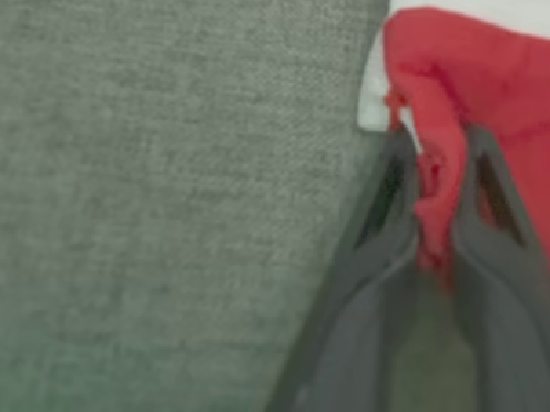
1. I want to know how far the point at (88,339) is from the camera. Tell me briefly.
I'd say 3.5 inches.
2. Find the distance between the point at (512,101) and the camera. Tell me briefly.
Maybe 3.8 inches.
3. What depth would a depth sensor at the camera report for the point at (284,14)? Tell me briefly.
That's 4.1 inches.
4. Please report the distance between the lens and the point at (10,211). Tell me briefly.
Maybe 3.7 inches.
